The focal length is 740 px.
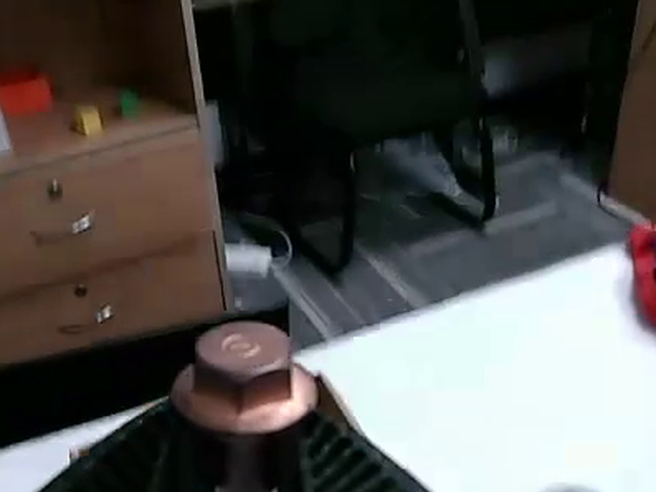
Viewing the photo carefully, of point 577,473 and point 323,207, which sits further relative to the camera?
point 323,207

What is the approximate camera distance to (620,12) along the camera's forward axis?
2.295 meters

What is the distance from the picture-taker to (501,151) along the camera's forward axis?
245.7cm

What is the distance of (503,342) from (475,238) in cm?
148.9

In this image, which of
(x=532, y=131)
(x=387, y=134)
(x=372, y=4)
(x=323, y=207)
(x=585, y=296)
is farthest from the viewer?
(x=532, y=131)

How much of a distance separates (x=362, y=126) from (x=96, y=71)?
2.051ft

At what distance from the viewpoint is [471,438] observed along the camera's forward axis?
47.0cm

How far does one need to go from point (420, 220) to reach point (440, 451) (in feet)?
5.445

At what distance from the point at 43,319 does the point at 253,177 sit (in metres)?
1.146

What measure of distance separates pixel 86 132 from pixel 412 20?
1145 millimetres

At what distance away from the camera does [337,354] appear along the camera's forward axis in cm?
54.5

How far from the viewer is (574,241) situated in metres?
1.984

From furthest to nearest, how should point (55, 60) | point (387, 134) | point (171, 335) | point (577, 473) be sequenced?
point (387, 134) → point (55, 60) → point (171, 335) → point (577, 473)

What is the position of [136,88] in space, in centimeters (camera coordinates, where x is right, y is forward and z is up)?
(-34.9, 135.5, 28.7)

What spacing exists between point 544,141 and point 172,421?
2.522m

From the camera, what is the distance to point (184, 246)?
1.303 meters

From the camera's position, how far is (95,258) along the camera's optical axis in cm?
123.2

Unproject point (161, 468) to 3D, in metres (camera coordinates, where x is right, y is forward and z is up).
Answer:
(-0.024, 0.106, -0.032)

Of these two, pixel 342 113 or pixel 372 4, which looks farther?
pixel 372 4

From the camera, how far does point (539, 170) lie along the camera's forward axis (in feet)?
7.643

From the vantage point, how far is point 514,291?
0.598 meters

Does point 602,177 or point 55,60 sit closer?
point 55,60

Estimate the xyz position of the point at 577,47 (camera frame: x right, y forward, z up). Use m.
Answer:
(0.825, 2.594, 0.659)
